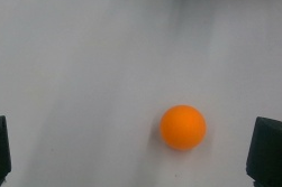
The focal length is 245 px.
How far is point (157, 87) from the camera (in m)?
0.271
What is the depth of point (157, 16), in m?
0.317
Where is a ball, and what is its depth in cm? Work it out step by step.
Position in the image: (182, 126)
Edges: (165, 144), (199, 110)
Size in pixels = √((199 − 165)² + (144 − 110)²) = 48 px
Real size ≈ 4.1 cm
Distance = focal length × real size / size in pixels = 245 × 4.1 / 48 = 20.9 cm
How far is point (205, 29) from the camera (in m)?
0.292
